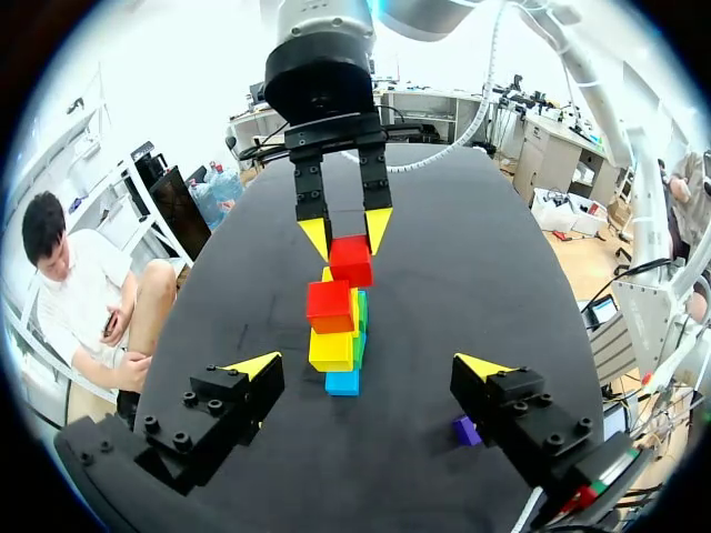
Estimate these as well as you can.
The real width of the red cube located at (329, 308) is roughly 0.032 meters.
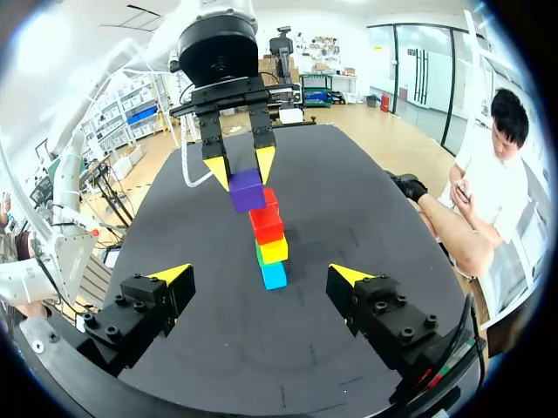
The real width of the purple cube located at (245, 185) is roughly 0.031 meters.
